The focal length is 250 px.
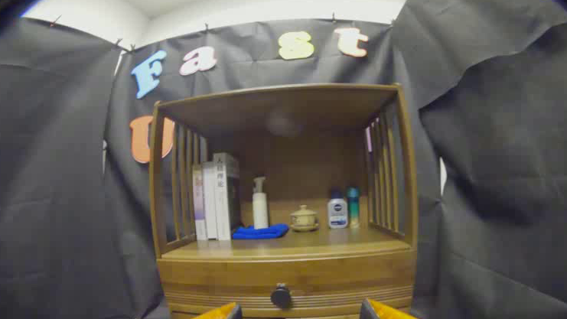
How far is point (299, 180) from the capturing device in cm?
93.8

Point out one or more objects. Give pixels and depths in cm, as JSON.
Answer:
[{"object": "wooden cabinet", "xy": [286, 265], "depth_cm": 43.8}]

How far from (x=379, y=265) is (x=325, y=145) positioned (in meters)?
0.624

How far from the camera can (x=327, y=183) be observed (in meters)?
0.932

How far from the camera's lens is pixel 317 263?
43.5 centimetres

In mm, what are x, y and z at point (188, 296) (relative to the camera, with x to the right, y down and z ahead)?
(-215, 323, 423)

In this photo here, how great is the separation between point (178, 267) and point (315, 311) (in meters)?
0.312

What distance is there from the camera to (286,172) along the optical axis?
0.947m

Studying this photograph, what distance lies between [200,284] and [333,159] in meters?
0.707

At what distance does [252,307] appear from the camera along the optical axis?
16.22 inches

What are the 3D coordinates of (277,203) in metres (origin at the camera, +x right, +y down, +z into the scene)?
(-0.024, 0.191, 0.917)

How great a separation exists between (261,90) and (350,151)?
0.531 m

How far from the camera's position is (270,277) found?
43.2 cm

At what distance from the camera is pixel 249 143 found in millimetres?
981

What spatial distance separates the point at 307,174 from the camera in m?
0.944
